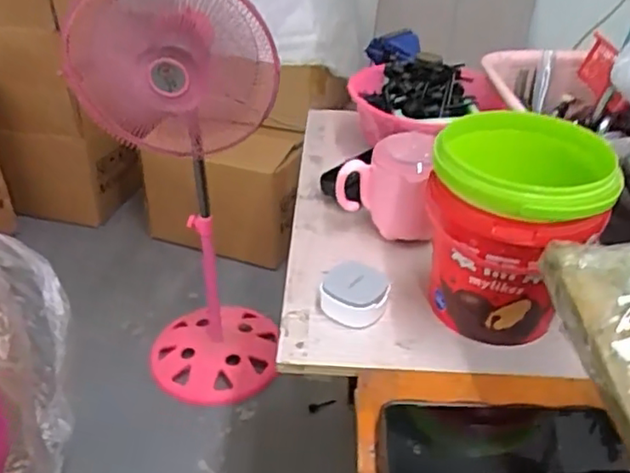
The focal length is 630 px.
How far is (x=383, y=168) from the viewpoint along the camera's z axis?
1.925 ft

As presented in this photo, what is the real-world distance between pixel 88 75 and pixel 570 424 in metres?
0.889

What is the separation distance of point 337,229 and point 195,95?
1.653 ft

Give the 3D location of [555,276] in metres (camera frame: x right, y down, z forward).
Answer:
(0.142, 0.024, 0.372)

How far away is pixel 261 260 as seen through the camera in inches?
69.46

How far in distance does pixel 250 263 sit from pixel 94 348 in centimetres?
48.0

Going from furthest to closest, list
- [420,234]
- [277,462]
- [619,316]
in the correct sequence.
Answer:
1. [277,462]
2. [420,234]
3. [619,316]

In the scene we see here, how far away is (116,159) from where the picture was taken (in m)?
1.957

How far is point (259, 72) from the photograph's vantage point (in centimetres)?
109.7

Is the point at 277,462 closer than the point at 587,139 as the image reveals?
No

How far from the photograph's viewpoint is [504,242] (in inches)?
17.80

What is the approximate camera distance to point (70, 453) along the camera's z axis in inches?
52.06

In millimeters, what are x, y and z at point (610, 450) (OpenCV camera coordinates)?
(269, 195, 573)

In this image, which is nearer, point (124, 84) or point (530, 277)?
point (530, 277)

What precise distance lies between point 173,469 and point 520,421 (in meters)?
0.904

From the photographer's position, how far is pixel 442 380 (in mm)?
480

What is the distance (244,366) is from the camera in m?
1.417

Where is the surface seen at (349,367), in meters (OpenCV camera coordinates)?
(0.027, 0.103, 0.499)

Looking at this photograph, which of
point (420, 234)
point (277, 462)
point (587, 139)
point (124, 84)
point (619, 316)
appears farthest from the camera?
point (277, 462)

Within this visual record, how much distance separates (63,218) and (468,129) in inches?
67.69

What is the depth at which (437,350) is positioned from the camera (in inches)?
20.12

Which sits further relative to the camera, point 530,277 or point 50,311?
point 50,311

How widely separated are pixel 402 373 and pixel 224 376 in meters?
0.984
